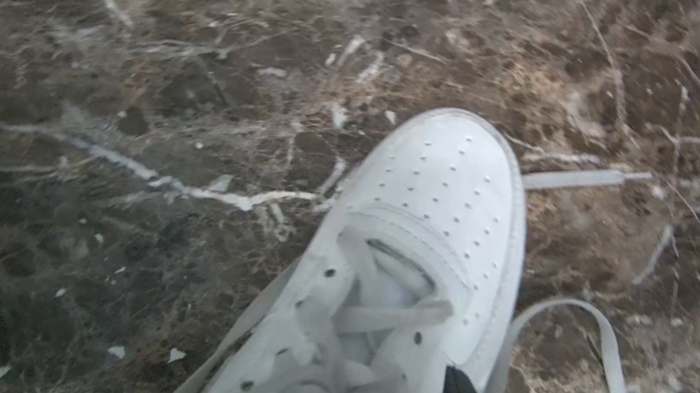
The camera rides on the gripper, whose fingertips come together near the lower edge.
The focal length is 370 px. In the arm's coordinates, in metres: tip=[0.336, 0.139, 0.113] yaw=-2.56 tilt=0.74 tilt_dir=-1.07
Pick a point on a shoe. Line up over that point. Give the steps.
Shoe: at (436, 195)
Spot straight below the gripper: (370, 338)
Error right in the picture ≈ 0.025 m
Error up in the picture ≈ 0.058 m
Picture right, in the arm's axes = (cos(yaw), sin(yaw)) = (cos(-2.56), sin(-2.56)) = (-0.836, -0.549)
Picture up, in the arm's axes = (-sin(yaw), cos(yaw)) = (0.549, -0.836)
Move = error right × picture right + error up × picture up = 0.025 × (-0.836, -0.549) + 0.058 × (0.549, -0.836) = (0.011, -0.062) m
Target = tip + move = (0.336, 0.139) + (0.011, -0.062) = (0.347, 0.077) m
Distance to move = √(0.011² + (-0.062)²) = 0.063 m
Lined up already (within 0.02 m)? 0.063 ≥ 0.02, so no
